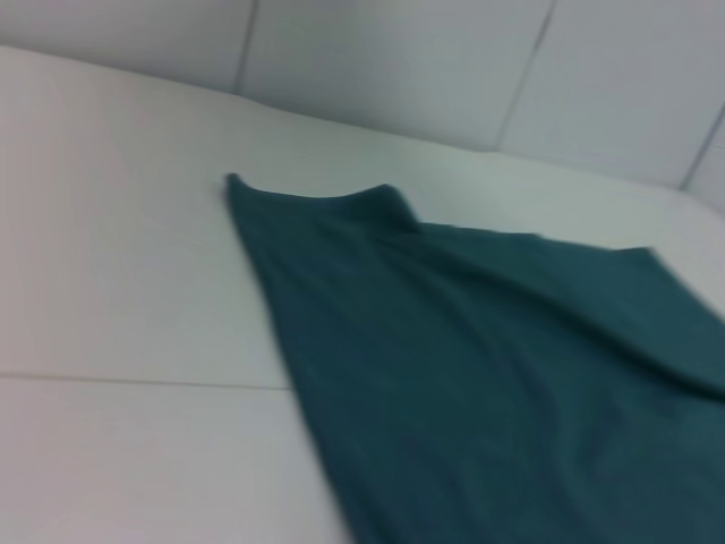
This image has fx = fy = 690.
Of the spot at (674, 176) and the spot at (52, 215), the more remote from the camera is the spot at (674, 176).
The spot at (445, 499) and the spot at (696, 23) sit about 95.6 centimeters from each other.
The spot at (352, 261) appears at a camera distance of 54.9 centimeters.
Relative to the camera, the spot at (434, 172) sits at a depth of 84.8 centimeters.
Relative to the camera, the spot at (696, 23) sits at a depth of 103.1 centimeters.
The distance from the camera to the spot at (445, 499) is 34.9 centimeters.
